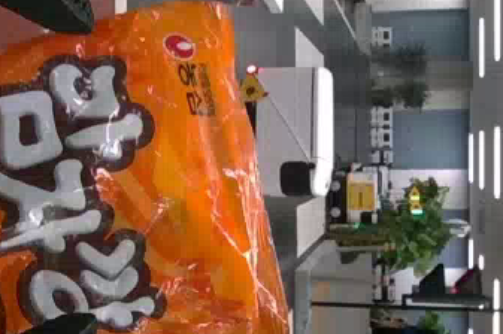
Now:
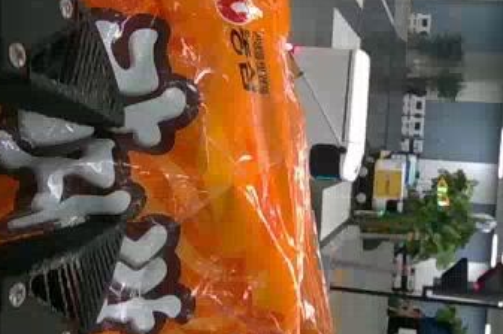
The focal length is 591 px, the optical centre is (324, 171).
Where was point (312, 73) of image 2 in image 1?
[277, 93]
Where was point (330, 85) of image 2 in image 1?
[296, 103]
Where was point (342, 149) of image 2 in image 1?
[311, 165]
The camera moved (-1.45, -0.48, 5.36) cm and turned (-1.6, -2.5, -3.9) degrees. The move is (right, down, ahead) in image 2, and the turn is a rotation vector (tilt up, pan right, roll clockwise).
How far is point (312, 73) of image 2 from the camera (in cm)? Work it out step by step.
In image 1: (277, 93)
Lens distortion: small
Without the rotation = (277, 93) rotated by (1.6, 2.5, 3.9) degrees = (309, 74)
Disparity in x = 309 - 312 = -3 px, too small to triangulate
Depth: about 328.6 cm
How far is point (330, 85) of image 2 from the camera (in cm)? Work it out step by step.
In image 1: (296, 103)
Lens distortion: small
Without the rotation = (296, 103) rotated by (1.6, 2.5, 3.9) degrees = (327, 85)
Disparity in x = 327 - 330 = -3 px, too small to triangulate
Depth: about 323.4 cm
